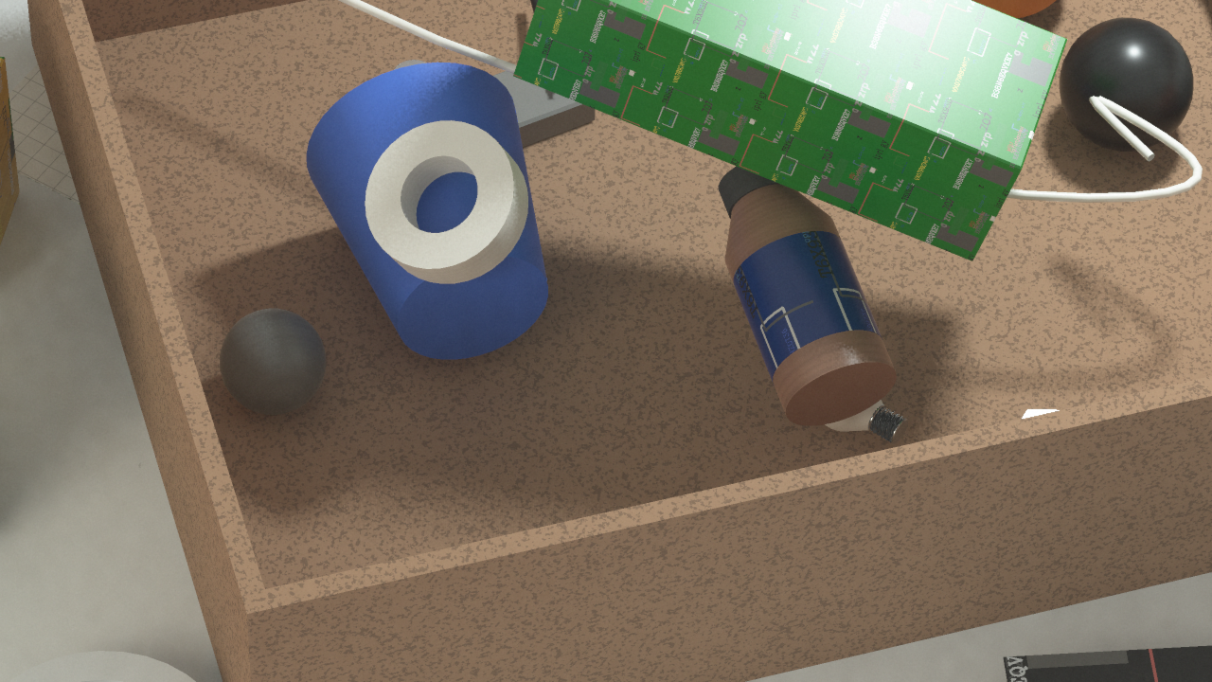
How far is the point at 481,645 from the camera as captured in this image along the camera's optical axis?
1.675 m

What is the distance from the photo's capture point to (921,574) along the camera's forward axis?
1.726 m

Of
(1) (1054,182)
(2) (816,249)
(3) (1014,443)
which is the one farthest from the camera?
(1) (1054,182)

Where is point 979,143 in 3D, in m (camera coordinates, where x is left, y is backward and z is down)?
(-0.144, -1.731, -0.076)

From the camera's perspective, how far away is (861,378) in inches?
69.72

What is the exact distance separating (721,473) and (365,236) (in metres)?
0.171

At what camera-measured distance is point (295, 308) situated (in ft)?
6.081

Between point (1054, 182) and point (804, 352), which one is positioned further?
point (1054, 182)

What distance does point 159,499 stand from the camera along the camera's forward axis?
70.63 inches

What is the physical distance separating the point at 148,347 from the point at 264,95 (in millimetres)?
211

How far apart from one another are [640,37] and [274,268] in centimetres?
21.5

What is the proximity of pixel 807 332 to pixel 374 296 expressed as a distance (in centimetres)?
19.9

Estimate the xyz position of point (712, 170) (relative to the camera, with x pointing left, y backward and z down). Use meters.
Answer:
(-0.045, -1.908, -0.072)

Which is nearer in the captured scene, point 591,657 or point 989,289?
point 591,657

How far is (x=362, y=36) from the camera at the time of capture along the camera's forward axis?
1.949m

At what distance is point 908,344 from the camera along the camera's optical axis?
185.2 cm

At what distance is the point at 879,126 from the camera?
1737 millimetres
